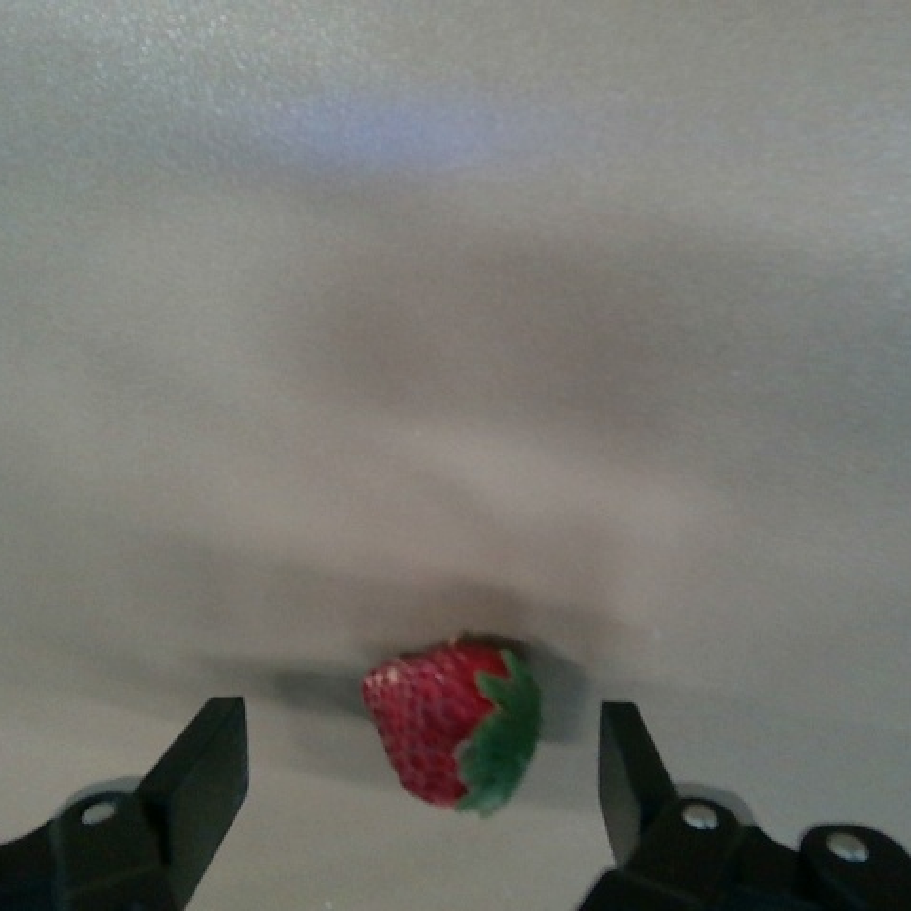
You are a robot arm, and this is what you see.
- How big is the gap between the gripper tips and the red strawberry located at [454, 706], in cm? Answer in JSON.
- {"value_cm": 3.1}
